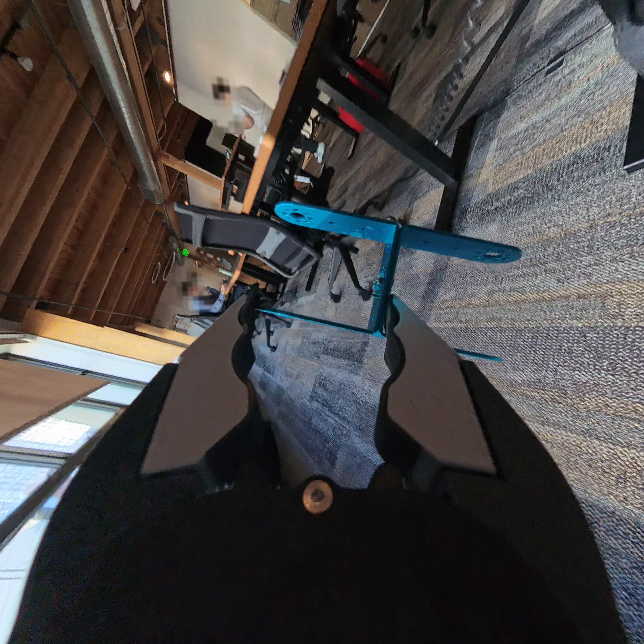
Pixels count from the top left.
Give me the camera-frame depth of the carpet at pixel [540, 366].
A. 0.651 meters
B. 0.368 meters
A
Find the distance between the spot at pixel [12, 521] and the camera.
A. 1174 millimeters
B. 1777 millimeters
A
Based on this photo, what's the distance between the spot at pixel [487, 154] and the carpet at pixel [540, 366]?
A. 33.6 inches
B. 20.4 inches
A
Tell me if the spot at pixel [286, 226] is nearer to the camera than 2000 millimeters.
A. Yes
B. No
A
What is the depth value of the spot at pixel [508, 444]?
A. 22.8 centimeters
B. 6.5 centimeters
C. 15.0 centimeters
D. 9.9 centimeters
B
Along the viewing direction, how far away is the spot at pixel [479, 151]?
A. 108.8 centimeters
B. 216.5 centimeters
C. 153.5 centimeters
A
